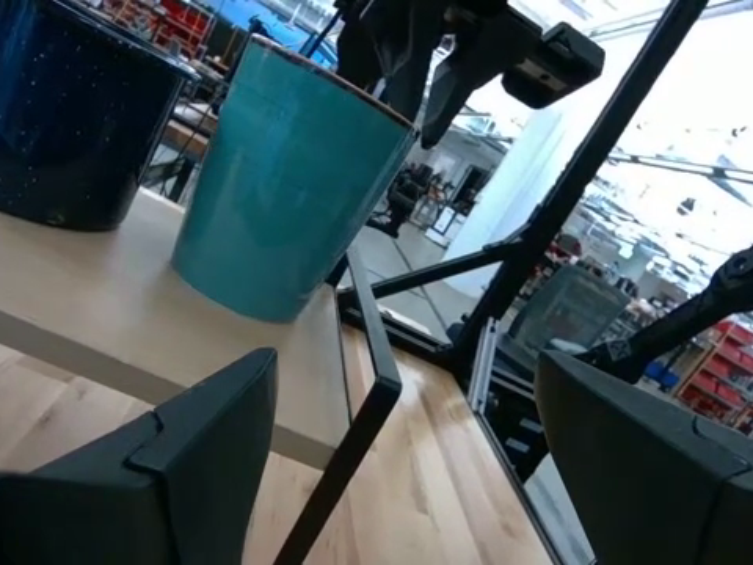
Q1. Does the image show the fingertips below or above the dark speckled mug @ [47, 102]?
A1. The fingertips appear below the dark speckled mug @ [47, 102] in the image.

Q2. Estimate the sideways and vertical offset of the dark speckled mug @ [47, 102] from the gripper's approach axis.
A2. It's 14.3 centimeters to the left and 5.6 centimeters up in the gripper's frame.

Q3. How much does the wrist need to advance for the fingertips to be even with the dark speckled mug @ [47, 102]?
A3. Approx. 12.3 centimeters.

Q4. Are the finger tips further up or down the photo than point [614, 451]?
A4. In the photo, the finger tips appear further up.

